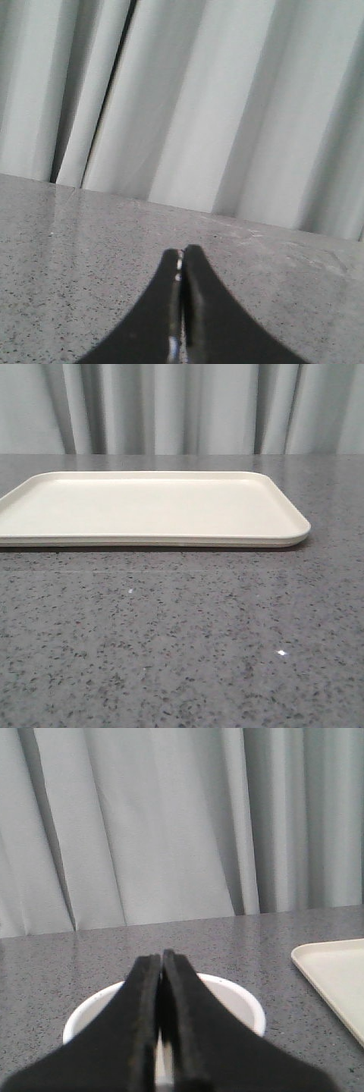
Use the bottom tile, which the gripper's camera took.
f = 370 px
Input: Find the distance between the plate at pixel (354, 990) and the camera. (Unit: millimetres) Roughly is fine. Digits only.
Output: 367
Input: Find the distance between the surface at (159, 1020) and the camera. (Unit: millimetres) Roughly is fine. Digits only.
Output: 107
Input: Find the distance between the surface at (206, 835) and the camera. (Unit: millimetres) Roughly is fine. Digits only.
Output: 614
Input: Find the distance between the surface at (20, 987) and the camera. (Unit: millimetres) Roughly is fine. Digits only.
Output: 440
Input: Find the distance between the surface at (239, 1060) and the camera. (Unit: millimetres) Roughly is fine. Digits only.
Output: 64
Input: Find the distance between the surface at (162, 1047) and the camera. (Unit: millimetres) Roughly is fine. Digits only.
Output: 107
